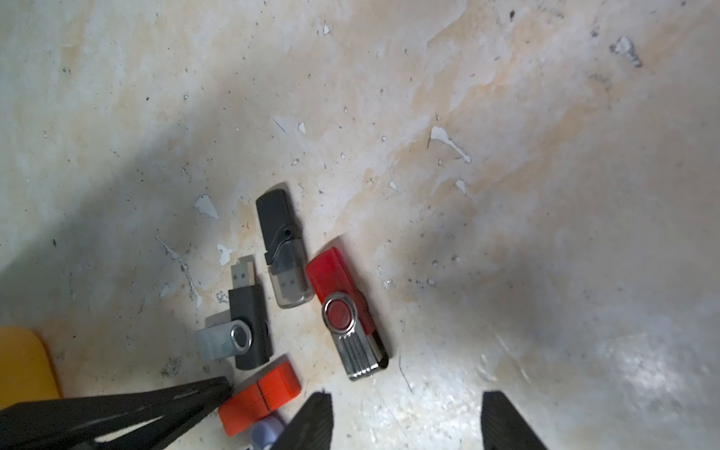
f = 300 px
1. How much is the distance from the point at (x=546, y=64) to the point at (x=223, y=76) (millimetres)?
163 mm
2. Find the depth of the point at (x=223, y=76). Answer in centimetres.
18.2 cm
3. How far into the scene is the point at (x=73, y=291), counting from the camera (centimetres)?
25.6 cm
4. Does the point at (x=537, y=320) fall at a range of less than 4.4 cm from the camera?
Nope
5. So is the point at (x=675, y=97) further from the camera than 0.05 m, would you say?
Yep
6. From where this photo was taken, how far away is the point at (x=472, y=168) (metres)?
0.118 m
